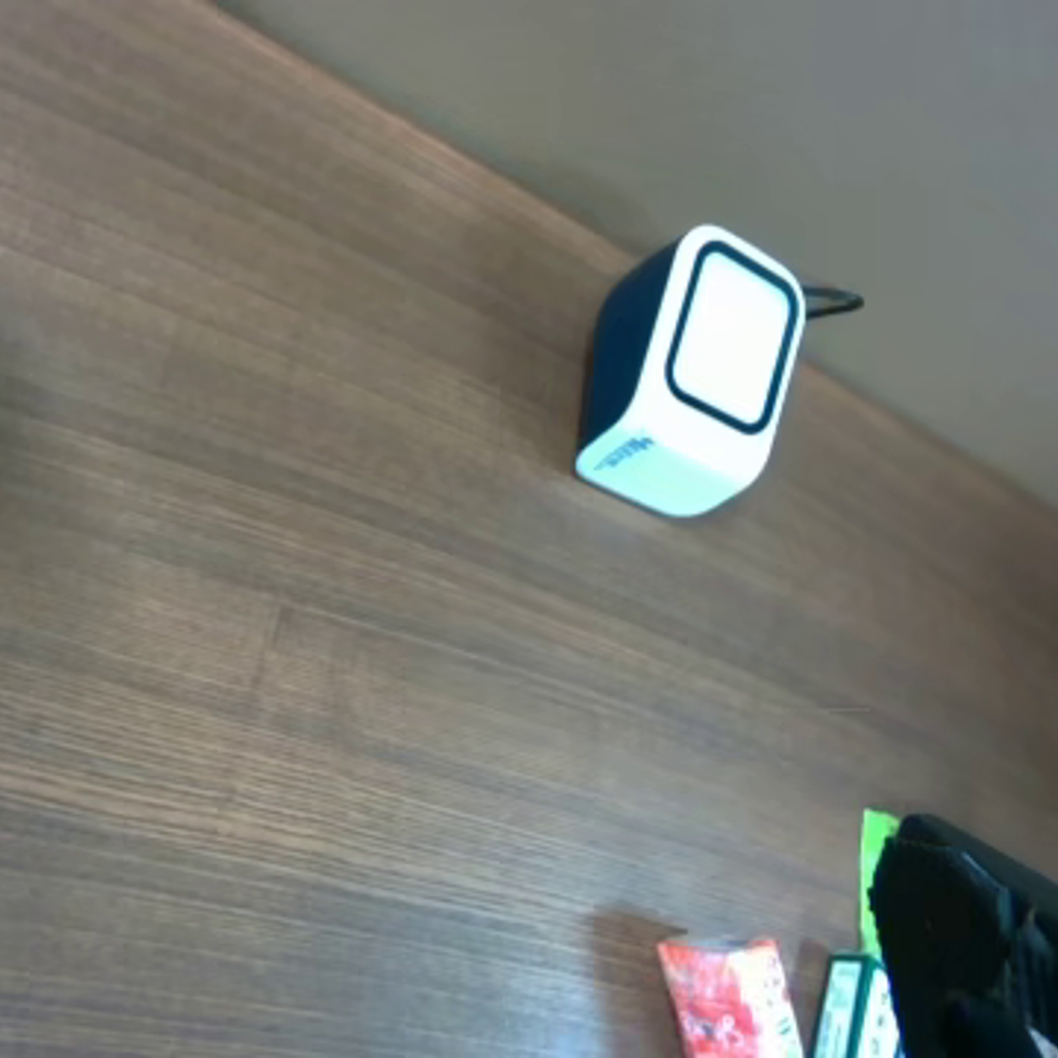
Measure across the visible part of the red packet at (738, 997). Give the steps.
Real size ≈ 4.9 cm
Opposite edges: (674, 997), (789, 997)
Apparent size = 789 − 674 = 115 px
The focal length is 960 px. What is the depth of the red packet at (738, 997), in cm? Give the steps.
Depth = focal length × real size ÷ apparent size = 960 × 4.9 ÷ 115 = 40.9 cm
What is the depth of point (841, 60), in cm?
44.4
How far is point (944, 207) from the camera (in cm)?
50.7
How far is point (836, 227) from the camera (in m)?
0.535
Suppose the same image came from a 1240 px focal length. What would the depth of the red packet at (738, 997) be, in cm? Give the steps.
Depth = focal length × real size ÷ apparent size = 1240 × 4.9 ÷ 115 = 52.8 cm
